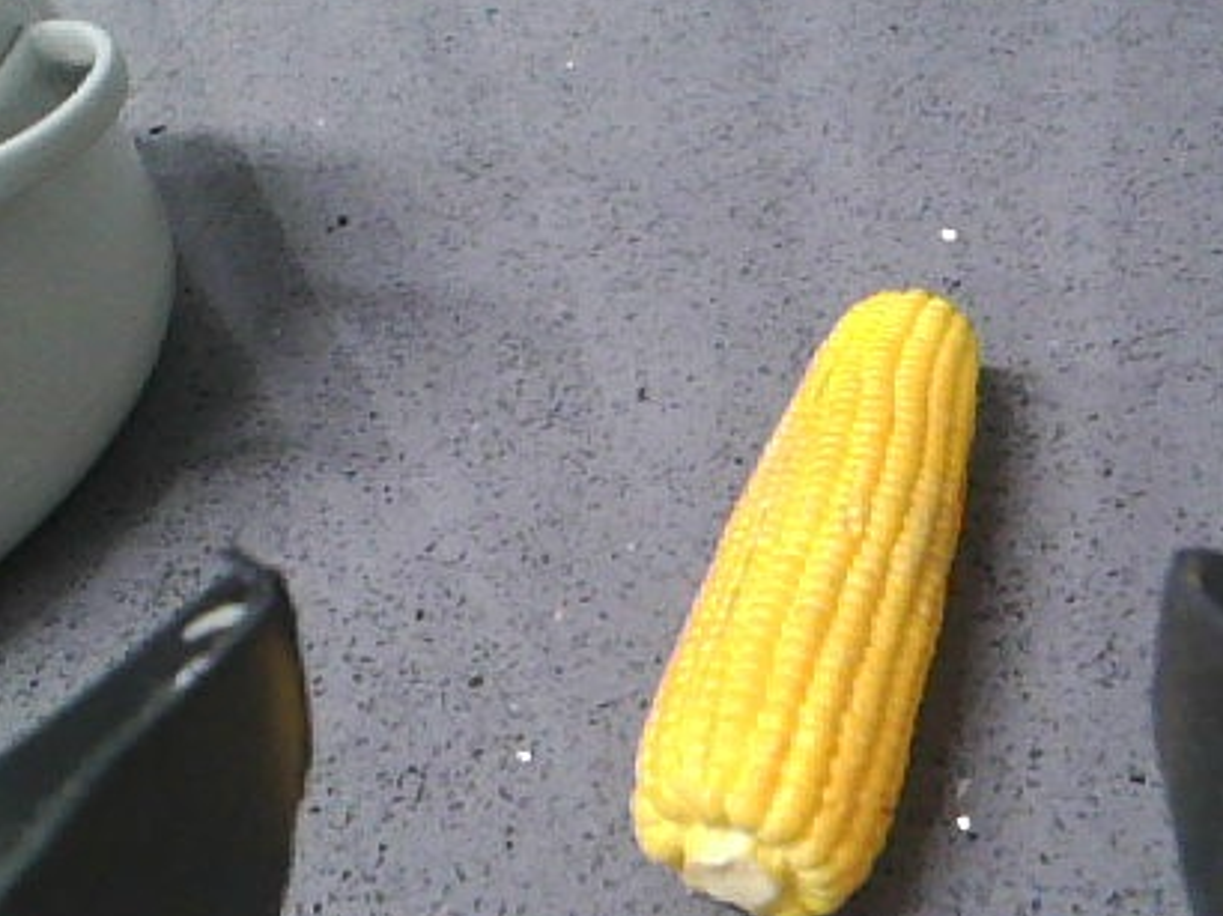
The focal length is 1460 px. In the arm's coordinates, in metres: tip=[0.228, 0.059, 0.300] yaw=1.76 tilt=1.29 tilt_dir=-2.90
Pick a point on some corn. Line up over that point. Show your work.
Corn: at (774, 756)
Where the gripper would land: below the image
Gap right in the image ≈ -0.013 m
Gap up in the image ≈ 0.084 m
Image right, in the arm's axes = (cos(yaw), sin(yaw)) = (cos(1.76), sin(1.76)) = (-0.188, 0.982)
Image up, in the arm's axes = (-sin(yaw), cos(yaw)) = (-0.982, -0.188)
Move = gap right × image right + gap up × image up = -0.013 × (-0.188, 0.982) + 0.084 × (-0.982, -0.188) = (-0.080, -0.029) m
Goal = tip + move = (0.228, 0.059) + (-0.080, -0.029) = (0.148, 0.030) m
Distance to move = √((-0.080)² + (-0.029)²) = 0.085 m
Lined up before moving (within 0.02 m)? 0.085 ≥ 0.02, so no
